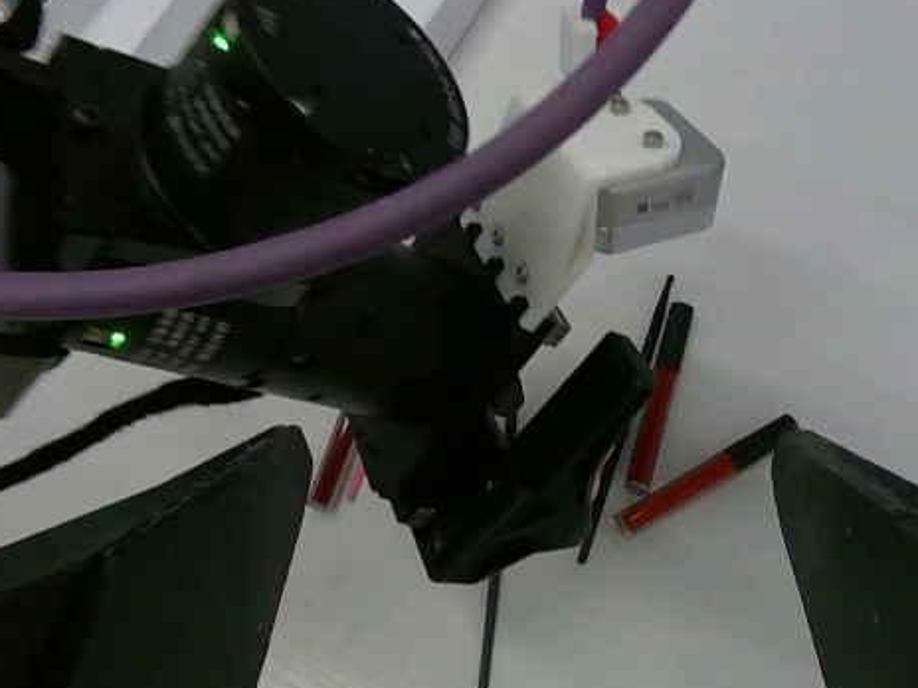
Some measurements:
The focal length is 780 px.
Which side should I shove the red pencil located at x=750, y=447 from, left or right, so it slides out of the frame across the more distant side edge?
right

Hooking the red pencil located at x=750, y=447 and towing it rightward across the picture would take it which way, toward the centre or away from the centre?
away from the centre

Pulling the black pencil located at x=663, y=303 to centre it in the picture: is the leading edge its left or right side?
left

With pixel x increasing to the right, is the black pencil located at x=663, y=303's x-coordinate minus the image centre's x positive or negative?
positive

